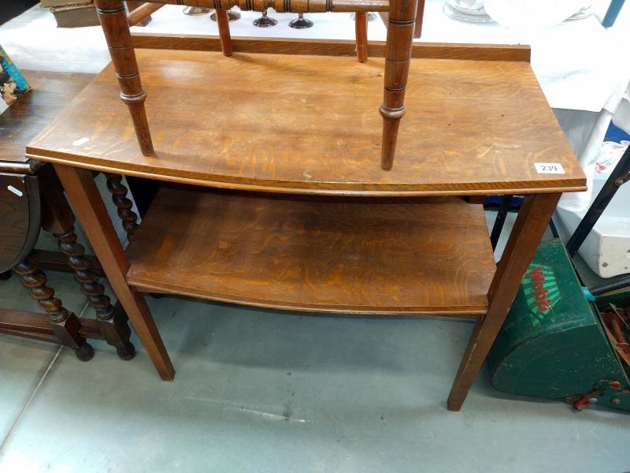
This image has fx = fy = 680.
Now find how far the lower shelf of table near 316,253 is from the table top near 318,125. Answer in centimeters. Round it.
~37 centimetres
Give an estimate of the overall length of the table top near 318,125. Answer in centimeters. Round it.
~102 centimetres
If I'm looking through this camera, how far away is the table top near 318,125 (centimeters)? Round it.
~137 centimetres
